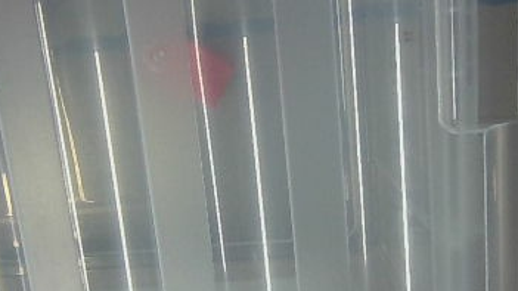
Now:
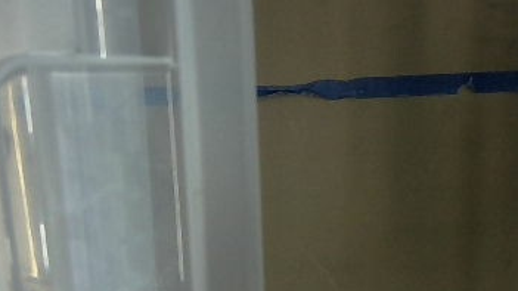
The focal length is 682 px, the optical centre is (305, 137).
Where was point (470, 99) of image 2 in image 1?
out of view
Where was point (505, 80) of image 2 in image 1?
out of view
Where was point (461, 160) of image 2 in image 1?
out of view
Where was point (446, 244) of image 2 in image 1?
out of view
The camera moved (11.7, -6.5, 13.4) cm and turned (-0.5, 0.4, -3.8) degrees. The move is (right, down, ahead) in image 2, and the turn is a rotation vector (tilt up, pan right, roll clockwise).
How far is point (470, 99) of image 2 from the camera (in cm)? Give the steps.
Same point in image 1: out of view, so can't triangulate
Estimated depth ≈ 32.1 cm
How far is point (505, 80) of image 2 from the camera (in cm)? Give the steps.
Same point in image 1: out of view, so can't triangulate
Estimated depth ≈ 31.8 cm
